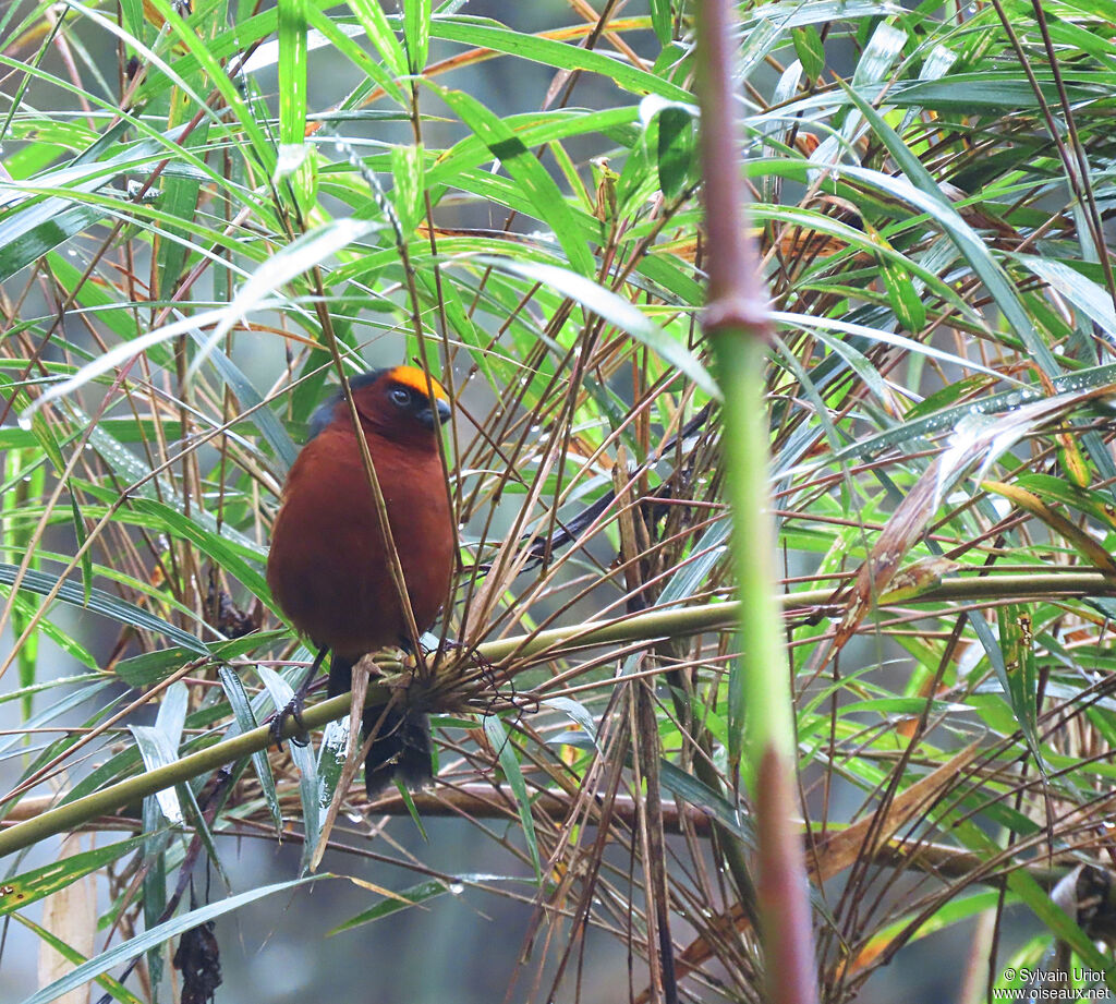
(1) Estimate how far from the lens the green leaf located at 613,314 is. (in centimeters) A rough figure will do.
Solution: 45 cm.
